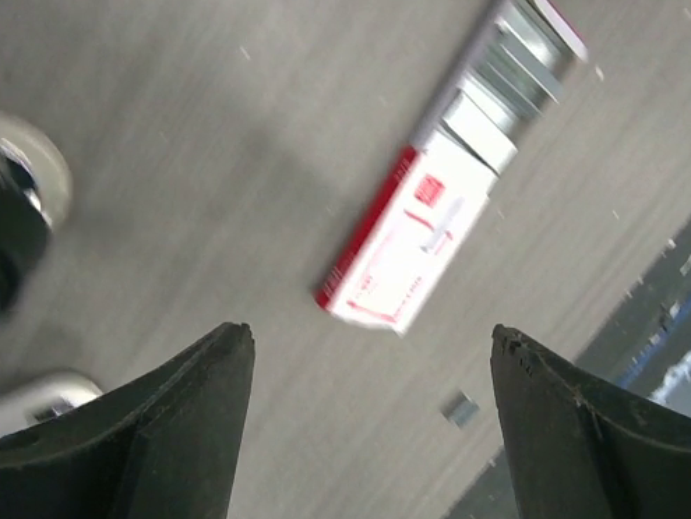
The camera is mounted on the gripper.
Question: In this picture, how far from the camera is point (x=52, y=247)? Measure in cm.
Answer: Looks like 17.0 cm.

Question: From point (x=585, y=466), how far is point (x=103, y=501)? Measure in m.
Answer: My estimate is 0.068 m.

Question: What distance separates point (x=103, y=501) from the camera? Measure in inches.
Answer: Maybe 2.8 in.

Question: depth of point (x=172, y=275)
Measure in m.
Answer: 0.190 m or so.

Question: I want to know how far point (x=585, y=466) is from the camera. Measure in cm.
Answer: I'd say 8.1 cm.

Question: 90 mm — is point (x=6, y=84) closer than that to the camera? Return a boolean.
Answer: False

